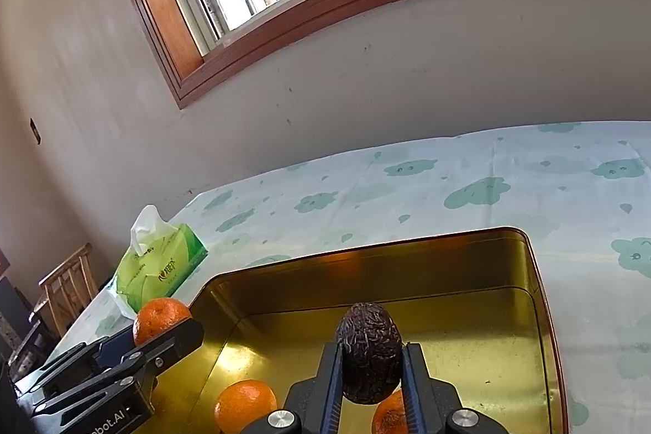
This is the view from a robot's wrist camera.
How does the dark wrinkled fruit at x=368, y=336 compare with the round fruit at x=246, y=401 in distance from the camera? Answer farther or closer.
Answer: Closer
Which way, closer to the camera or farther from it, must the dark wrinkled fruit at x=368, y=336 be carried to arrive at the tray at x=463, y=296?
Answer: Farther
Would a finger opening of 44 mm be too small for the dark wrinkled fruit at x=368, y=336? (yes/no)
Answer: No
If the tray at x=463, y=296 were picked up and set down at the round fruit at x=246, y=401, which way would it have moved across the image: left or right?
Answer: Left
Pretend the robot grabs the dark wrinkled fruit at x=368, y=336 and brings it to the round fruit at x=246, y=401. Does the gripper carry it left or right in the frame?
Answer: Left
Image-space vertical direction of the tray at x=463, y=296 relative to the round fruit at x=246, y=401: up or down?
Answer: Up
